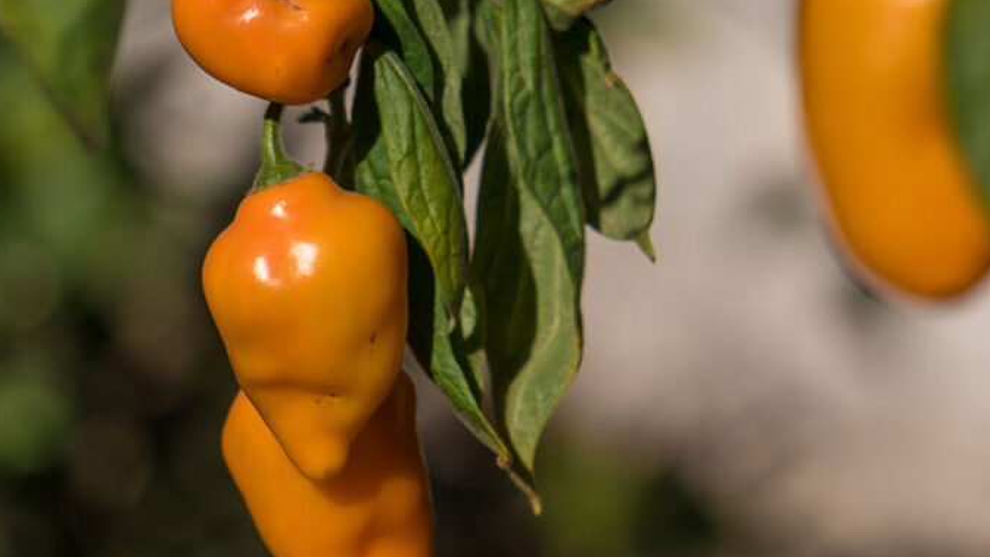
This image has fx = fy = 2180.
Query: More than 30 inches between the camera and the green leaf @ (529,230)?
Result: No.
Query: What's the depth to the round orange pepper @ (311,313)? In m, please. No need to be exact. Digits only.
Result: 0.35
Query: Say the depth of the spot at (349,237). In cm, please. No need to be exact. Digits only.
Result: 35
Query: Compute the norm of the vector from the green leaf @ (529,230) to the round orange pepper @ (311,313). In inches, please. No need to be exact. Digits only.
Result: 2
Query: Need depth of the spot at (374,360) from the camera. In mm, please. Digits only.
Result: 360
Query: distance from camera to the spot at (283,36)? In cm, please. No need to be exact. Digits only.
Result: 34
